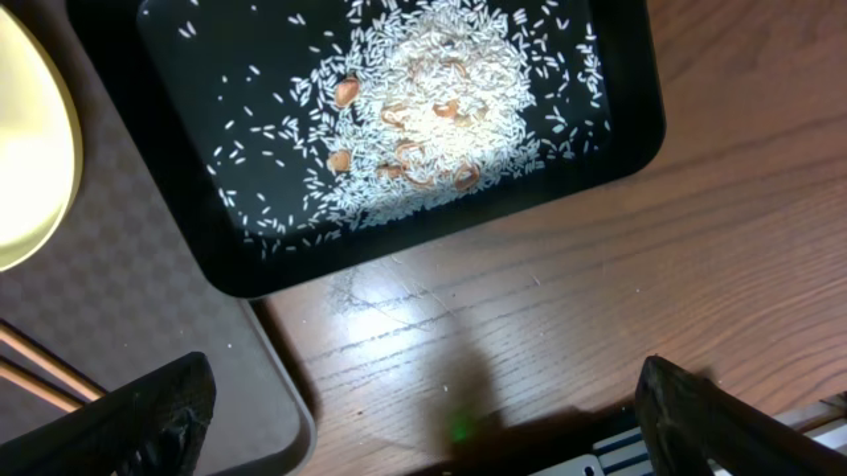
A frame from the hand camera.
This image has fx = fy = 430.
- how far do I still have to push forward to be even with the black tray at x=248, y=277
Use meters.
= 0.165
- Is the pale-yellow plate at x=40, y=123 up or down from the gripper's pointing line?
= up
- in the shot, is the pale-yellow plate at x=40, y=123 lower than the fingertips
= No.
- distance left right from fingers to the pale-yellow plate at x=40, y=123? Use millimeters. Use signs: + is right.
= -225
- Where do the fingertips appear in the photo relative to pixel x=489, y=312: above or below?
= Below.
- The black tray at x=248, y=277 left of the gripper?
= Yes.
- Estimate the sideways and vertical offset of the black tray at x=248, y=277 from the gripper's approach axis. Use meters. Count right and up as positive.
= [-0.110, -0.066]
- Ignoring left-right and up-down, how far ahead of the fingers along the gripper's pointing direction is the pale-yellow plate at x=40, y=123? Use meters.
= 0.183
